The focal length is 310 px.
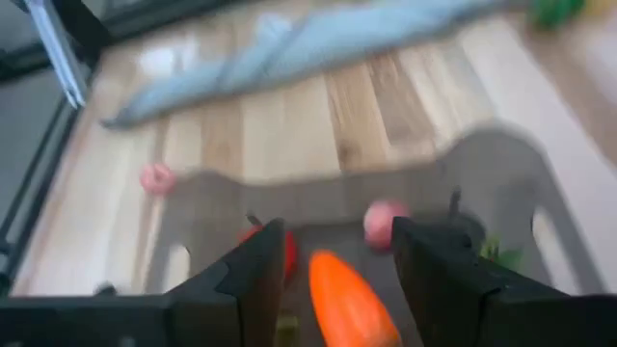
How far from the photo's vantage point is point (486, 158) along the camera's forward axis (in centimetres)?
16.6

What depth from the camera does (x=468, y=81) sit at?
10.47 inches

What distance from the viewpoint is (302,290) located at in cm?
21.5

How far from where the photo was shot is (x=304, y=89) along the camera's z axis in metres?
0.313

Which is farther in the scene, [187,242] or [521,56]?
[521,56]

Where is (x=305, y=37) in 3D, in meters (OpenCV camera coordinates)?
(-0.004, -0.139, 0.314)

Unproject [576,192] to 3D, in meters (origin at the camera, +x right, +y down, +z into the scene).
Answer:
(0.172, 0.011, 0.200)

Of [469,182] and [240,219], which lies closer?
[469,182]

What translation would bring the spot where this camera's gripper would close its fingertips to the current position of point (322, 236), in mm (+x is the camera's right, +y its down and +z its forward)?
(-1, 26, 122)

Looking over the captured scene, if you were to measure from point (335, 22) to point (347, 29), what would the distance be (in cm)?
1.6

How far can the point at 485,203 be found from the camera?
188 millimetres

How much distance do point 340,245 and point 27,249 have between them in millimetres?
313

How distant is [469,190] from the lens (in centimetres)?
19.4

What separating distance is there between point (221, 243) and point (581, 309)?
197mm

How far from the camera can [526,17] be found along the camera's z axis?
0.927 feet

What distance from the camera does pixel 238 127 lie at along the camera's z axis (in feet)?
1.020

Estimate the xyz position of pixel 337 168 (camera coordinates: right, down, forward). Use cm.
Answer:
(2.3, -0.6, 25.7)

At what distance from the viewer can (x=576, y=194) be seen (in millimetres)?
200

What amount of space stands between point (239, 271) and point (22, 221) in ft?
1.269

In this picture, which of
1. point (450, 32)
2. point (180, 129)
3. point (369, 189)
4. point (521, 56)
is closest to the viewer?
point (369, 189)

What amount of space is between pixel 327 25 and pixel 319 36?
0.015 meters

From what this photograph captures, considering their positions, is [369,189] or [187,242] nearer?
[187,242]

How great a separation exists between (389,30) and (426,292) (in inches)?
11.01

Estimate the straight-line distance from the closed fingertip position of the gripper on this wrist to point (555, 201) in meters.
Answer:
0.099

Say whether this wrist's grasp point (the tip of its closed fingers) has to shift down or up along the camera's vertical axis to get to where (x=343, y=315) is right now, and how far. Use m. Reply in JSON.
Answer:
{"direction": "down", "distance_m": 0.056}

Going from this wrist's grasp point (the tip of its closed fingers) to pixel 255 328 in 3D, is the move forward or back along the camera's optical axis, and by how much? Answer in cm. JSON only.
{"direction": "back", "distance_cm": 4.1}

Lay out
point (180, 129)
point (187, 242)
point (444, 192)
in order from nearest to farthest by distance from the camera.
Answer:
1. point (187, 242)
2. point (444, 192)
3. point (180, 129)
